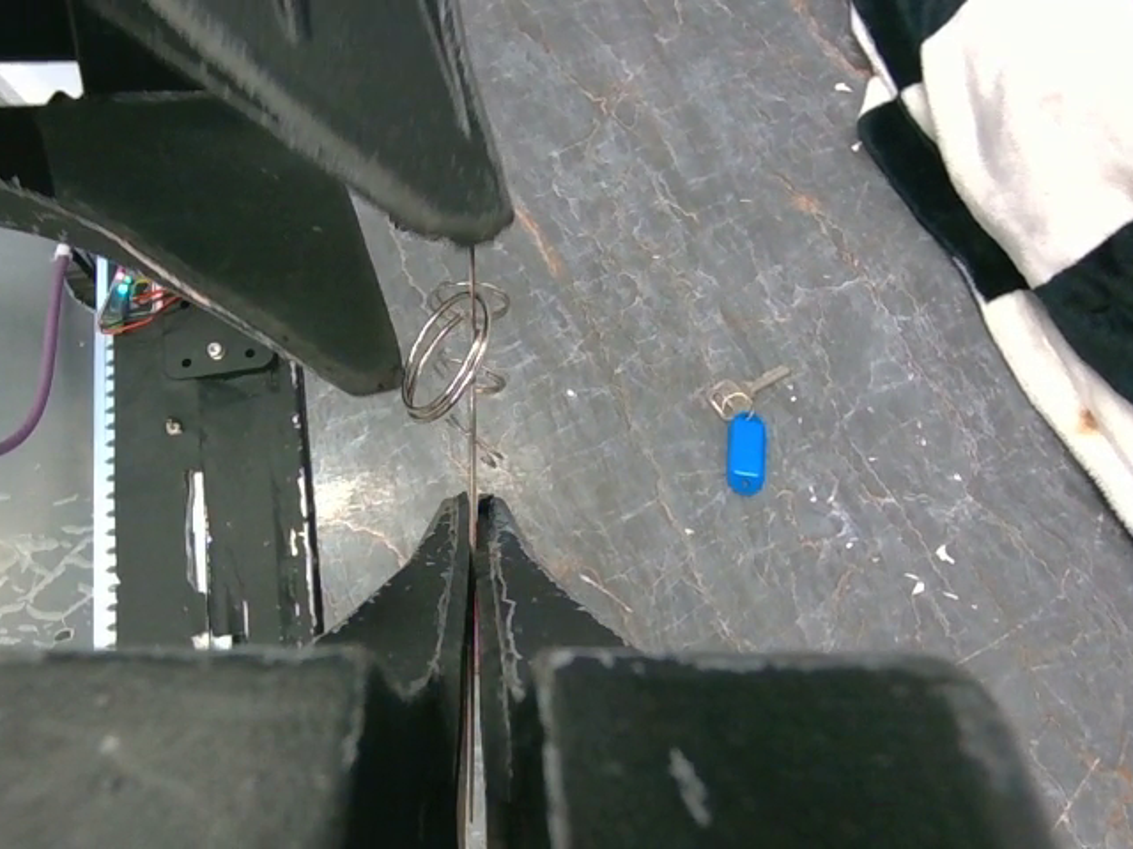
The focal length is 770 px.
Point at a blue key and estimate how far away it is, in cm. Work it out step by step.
Location: (744, 428)
Edge pixels: (746, 413), (746, 496)
Apparent size = 496 - 413 = 83 px
Real size ~ 4.8 cm
Distance = focal length * real size / apparent size = 770 * 4.8 / 83 = 44.5 cm
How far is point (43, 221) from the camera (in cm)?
15.8
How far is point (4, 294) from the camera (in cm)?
49.8
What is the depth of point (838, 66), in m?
0.519
